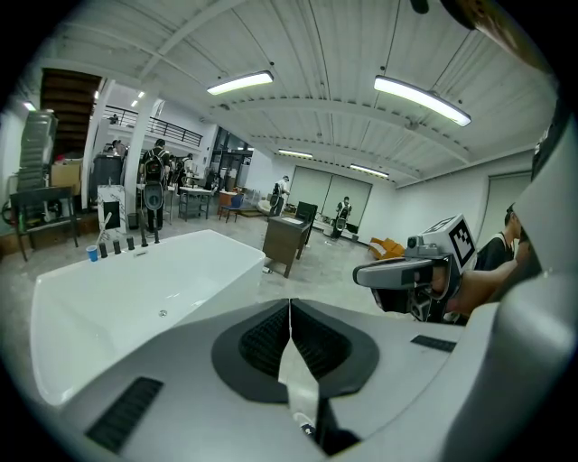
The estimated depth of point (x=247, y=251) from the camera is 115.4 cm.
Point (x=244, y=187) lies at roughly 533.6 cm from the camera.
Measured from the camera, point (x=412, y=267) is 12.7 cm away.
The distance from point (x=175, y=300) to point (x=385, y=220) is 592.3 cm.
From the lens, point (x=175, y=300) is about 86.5 cm away.
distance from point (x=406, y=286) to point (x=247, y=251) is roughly 114.1 cm
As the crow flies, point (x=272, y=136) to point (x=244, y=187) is 233.7 cm.
